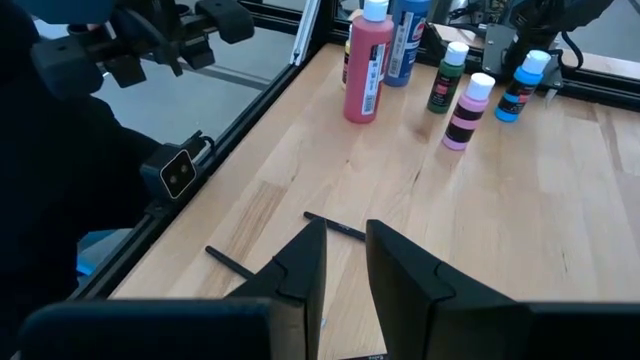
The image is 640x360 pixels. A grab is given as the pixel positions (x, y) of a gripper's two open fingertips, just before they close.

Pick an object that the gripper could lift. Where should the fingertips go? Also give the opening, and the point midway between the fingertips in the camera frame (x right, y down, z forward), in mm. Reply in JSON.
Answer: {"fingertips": [[451, 95], [495, 109]], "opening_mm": 53, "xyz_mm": [189, -92, 397]}

